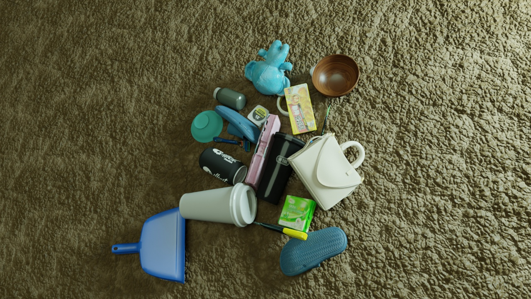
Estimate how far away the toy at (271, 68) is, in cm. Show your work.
Edges: (276, 39), (276, 95)
Actual size across the view ~ 18.5 cm
Size in the image = 95 - 39 = 56 px
Focal length ~ 380 px
Distance = focal length * actual size / size in the image = 380 * 18.5 / 56 = 125.5 cm
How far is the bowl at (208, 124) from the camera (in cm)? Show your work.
Edges: (190, 126), (223, 126)
Actual size across the view ~ 11.1 cm
Size in the image = 223 - 190 = 33 px
Distance = focal length * actual size / size in the image = 380 * 11.1 / 33 = 127.8 cm
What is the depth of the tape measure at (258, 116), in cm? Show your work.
Edges: (265, 107), (252, 122)
Actual size across the view ~ 6.4 cm
Size in the image = sqrt((265 - 252)**2 + (122 - 107)**2) = 20 px
Distance = focal length * actual size / size in the image = 380 * 6.4 / 20 = 121.6 cm
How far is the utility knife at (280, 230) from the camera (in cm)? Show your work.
Edges: (253, 221), (307, 237)
Actual size across the view ~ 16.3 cm
Size in the image = sqrt((307 - 253)**2 + (237 - 221)**2) = 56 px
Distance = focal length * actual size / size in the image = 380 * 16.3 / 56 = 110.6 cm
